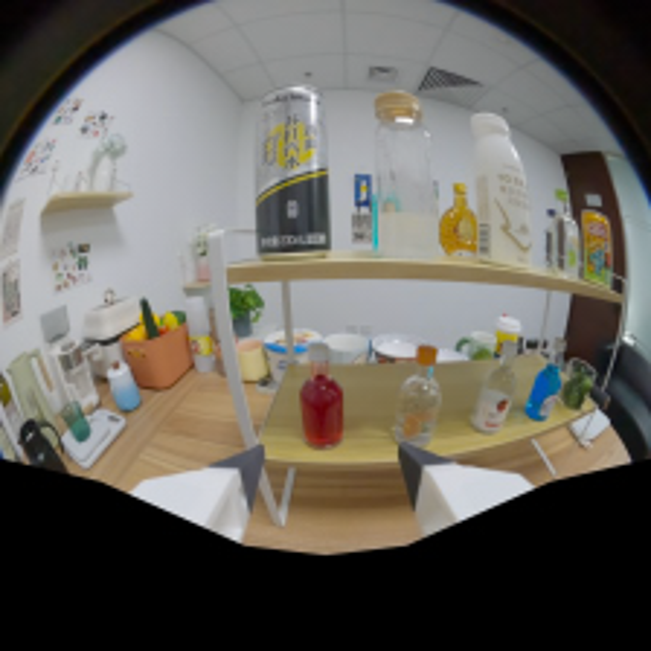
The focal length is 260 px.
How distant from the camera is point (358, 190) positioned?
174.3cm

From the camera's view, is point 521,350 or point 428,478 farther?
point 521,350

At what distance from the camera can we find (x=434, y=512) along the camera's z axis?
0.222 feet

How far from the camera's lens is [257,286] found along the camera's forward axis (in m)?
2.022

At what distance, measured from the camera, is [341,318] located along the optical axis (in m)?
2.078

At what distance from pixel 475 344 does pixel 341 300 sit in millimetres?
1458

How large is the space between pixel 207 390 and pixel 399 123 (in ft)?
2.161

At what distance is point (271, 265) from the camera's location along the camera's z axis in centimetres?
15.2

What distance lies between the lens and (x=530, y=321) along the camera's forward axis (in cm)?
197.6

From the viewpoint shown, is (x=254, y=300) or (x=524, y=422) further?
(x=254, y=300)

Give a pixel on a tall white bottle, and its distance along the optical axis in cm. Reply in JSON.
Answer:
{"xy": [504, 187], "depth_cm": 13.6}

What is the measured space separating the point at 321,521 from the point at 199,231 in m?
1.415

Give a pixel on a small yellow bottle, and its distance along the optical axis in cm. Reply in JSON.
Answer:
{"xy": [460, 222], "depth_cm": 25.0}

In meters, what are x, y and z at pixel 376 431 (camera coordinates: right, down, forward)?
(0.052, 0.107, 0.241)

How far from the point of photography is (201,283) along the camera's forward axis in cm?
124.3

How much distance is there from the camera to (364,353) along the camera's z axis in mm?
611

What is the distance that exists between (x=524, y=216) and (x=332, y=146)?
2.020 m

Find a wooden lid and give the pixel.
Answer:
[399,106]

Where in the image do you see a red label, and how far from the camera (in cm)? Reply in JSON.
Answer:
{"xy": [498, 396], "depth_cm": 19.5}

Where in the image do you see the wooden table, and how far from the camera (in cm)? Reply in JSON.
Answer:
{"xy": [175, 422], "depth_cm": 45.9}

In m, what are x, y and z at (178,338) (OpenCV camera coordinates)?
(-0.402, 0.031, 0.613)

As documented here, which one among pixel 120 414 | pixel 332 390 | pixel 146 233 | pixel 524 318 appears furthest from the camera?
pixel 524 318
